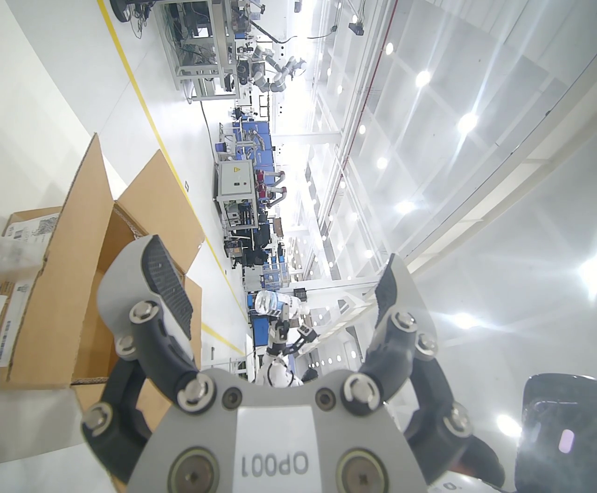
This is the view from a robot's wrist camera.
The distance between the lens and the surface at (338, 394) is 0.07 m.
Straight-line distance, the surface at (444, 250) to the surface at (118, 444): 4.61 m.
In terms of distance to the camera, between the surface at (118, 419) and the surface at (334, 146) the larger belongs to the surface at (334, 146).
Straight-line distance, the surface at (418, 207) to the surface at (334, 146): 3.55 m.
